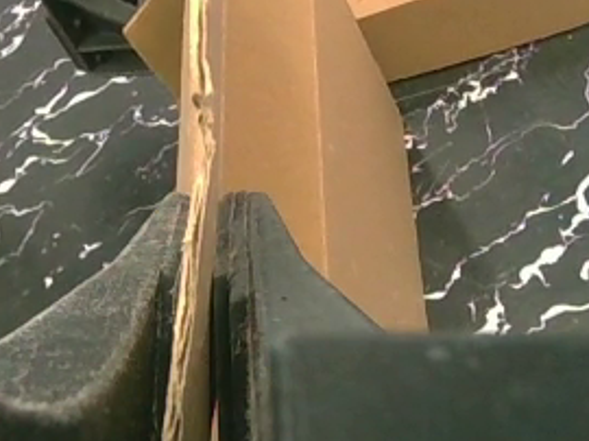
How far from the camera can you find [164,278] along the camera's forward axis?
0.343ft

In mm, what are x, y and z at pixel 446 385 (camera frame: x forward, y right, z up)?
(35, 6, -6)

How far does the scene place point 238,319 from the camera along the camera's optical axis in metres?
0.102

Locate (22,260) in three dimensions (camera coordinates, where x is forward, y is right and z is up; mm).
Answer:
(594, -188, -27)

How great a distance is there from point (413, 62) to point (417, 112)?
0.033 meters

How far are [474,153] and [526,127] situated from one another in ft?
0.114

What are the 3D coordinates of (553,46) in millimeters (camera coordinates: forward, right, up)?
(533, 162, 109)

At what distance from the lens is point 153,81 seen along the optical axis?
62.9 cm

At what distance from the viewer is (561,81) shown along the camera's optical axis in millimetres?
520

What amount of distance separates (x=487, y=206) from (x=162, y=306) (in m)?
0.421

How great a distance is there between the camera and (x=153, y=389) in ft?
0.311

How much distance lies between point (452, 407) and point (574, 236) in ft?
1.530

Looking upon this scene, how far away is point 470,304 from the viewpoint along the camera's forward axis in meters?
0.480

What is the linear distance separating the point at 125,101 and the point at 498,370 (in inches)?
24.26

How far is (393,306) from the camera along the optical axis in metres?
0.401

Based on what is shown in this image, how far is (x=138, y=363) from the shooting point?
8.2cm

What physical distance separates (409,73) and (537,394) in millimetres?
532

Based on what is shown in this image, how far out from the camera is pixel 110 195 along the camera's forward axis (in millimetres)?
594
